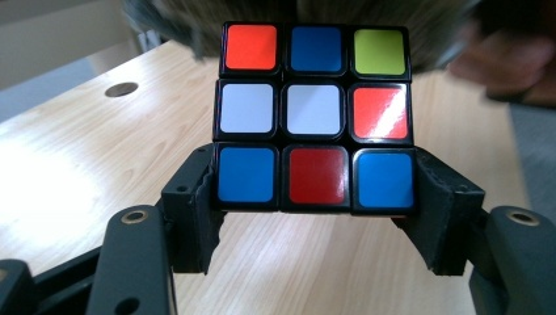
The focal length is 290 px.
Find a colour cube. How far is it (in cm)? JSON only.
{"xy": [314, 126], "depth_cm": 8.7}
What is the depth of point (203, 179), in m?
0.08
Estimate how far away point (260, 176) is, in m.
0.09
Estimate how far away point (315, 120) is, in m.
0.09
